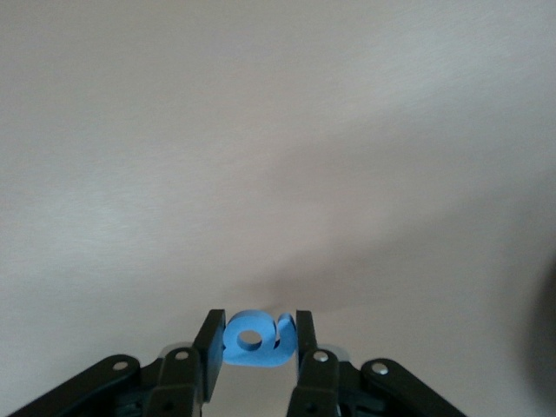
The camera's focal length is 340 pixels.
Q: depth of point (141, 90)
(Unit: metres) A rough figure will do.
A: 0.19 metres, roughly.
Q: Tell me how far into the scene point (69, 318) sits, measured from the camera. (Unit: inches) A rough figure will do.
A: 8 inches or so.
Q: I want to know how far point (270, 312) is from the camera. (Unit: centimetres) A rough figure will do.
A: Its depth is about 20 centimetres.
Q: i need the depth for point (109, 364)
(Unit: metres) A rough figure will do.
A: 0.11 metres from the camera.
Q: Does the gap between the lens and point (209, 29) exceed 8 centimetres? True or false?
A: True
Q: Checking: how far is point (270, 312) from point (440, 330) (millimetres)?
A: About 101 millimetres.
